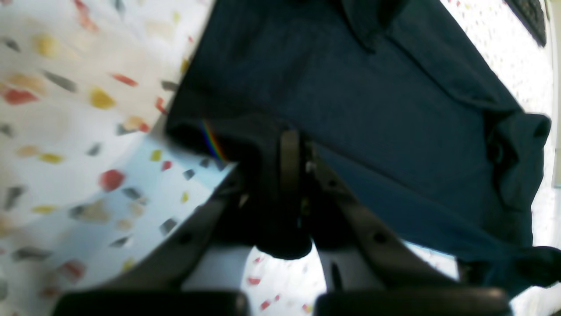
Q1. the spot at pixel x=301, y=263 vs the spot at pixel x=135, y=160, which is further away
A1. the spot at pixel x=301, y=263

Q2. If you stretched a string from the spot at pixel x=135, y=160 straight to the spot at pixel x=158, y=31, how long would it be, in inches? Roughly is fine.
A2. about 3 in

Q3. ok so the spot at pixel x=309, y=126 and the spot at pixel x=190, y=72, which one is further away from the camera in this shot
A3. the spot at pixel x=309, y=126

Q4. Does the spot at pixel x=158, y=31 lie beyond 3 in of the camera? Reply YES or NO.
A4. YES

